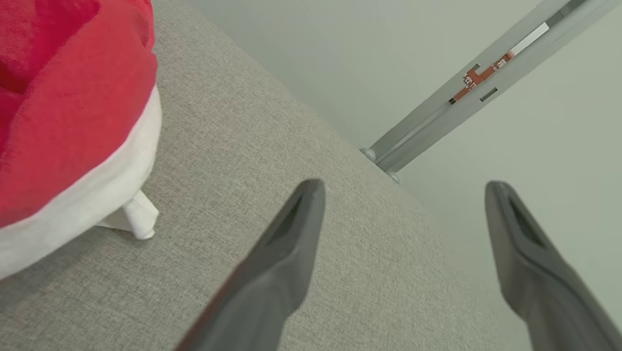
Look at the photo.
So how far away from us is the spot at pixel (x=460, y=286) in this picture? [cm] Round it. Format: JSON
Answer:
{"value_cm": 41}
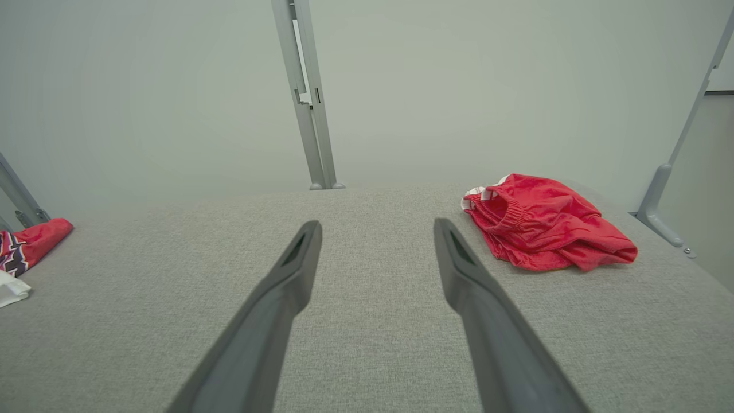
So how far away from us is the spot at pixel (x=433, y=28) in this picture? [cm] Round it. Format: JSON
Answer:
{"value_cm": 62}
